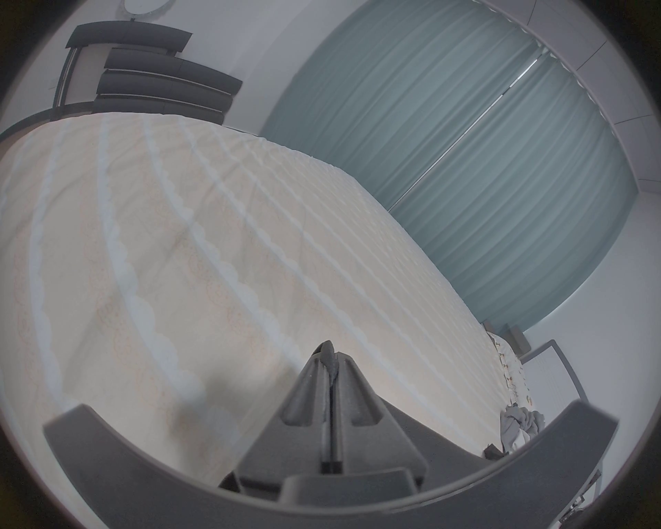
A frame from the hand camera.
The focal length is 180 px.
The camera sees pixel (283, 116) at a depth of 1.492 m.
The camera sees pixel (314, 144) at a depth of 1.457 m.
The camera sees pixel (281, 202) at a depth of 0.298 m.
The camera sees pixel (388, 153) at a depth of 1.224 m.
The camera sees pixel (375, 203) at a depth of 0.959 m.
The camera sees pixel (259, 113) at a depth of 1.437 m.
